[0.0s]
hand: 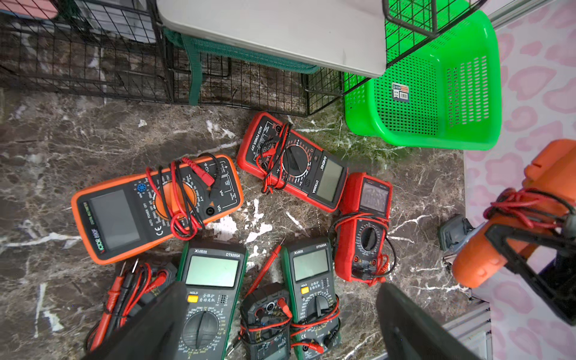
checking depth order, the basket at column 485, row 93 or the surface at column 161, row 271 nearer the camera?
surface at column 161, row 271
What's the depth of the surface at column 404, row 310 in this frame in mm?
77
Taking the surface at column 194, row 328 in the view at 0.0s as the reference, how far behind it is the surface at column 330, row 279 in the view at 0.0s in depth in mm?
77
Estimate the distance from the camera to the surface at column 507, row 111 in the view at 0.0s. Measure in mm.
536
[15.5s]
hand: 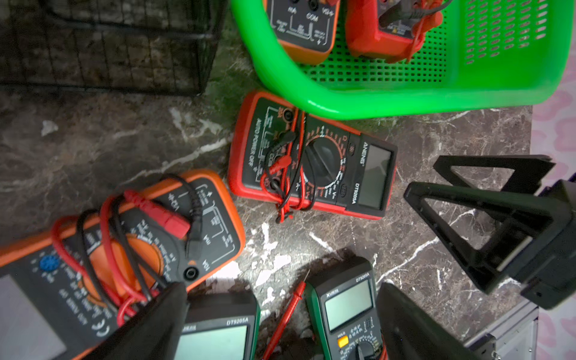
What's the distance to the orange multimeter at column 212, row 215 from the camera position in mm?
152
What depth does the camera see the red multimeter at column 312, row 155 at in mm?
186
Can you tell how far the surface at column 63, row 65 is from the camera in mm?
144
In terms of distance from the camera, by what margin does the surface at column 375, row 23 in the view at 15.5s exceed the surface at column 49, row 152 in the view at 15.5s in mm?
29
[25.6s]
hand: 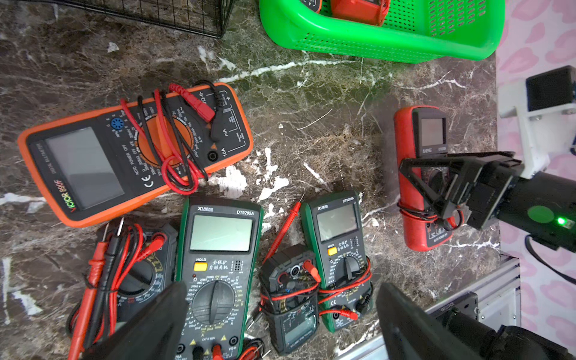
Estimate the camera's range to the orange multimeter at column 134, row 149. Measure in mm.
171
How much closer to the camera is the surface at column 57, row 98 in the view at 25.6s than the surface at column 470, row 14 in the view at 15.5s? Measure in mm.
87
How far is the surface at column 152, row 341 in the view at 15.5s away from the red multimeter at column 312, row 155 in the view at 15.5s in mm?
156
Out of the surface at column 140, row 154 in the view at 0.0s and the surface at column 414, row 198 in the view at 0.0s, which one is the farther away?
surface at column 414, row 198 in the view at 0.0s
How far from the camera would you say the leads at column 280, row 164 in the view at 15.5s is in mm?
161
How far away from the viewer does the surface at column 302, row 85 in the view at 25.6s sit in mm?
279
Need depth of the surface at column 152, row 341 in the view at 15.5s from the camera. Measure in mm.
69
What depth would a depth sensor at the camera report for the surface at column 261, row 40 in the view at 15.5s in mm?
101
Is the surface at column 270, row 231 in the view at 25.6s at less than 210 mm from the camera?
No.
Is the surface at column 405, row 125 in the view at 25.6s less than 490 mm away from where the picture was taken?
Yes.
